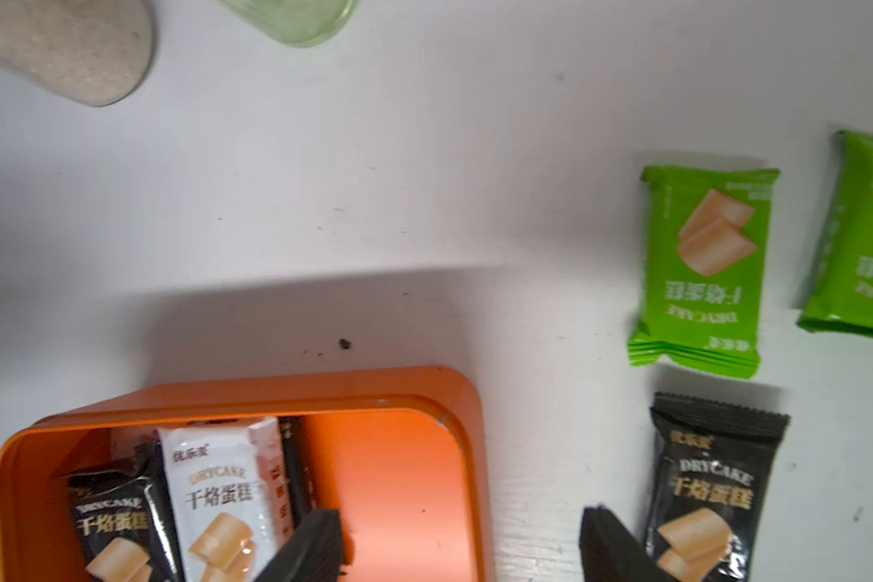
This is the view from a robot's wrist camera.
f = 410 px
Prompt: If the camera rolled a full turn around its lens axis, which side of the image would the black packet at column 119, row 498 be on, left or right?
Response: left

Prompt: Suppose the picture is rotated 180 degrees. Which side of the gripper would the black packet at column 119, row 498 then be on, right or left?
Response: right

